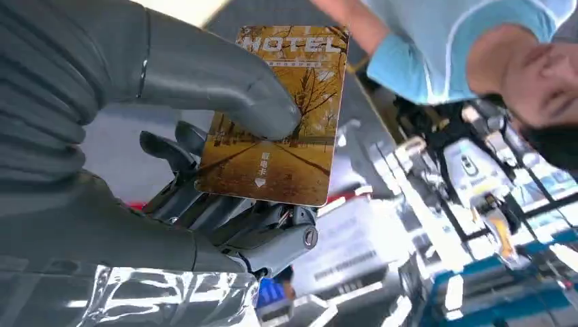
**Question:** how far away is the point at (401, 56) from the camera in this shot
Report lengths in cm. A rough figure will do.
**Answer:** About 67 centimeters.

**Question:** Measured from the camera, is the point at (449, 157) farther than the point at (534, 139)?
**Answer:** yes

**Question:** What distance is the point at (350, 87) from the camera at? Report lengths in cm. A rough figure will do.
**Answer:** That's 273 centimeters.

**Question:** The point at (523, 68) vs the point at (494, 157), which is nearer the lens?
**Answer:** Closer: the point at (523, 68)

**Question:** depth of the point at (460, 168)
Report lengths in cm. A rough figure will do.
**Answer:** Around 175 centimeters.

**Question:** what is distance between the point at (534, 139) and the point at (494, 157)
Report lengths in cm. A rough figure will do.
**Answer:** I get 145 centimeters.

**Question:** How distant is the point at (401, 56) from the point at (350, 87)? Report lengths in cm. A rough figure will do.
**Answer:** I'd say 214 centimeters.

